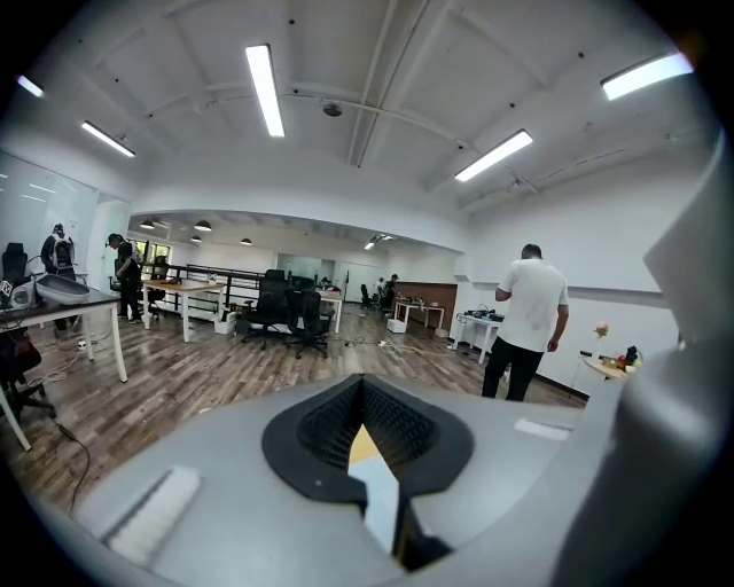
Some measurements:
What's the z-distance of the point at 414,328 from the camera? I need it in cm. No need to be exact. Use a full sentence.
Looking through the camera, the point at 414,328 is about 489 centimetres away.
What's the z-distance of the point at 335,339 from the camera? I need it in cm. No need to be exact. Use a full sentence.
Looking through the camera, the point at 335,339 is about 311 centimetres away.
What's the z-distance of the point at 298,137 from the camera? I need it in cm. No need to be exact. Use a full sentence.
Looking through the camera, the point at 298,137 is about 244 centimetres away.
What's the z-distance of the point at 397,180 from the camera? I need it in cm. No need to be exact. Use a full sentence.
Looking through the camera, the point at 397,180 is about 320 centimetres away.
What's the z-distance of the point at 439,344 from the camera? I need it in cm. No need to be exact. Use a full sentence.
Looking through the camera, the point at 439,344 is about 356 centimetres away.
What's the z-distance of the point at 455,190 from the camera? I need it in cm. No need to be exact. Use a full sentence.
Looking through the camera, the point at 455,190 is about 323 centimetres away.
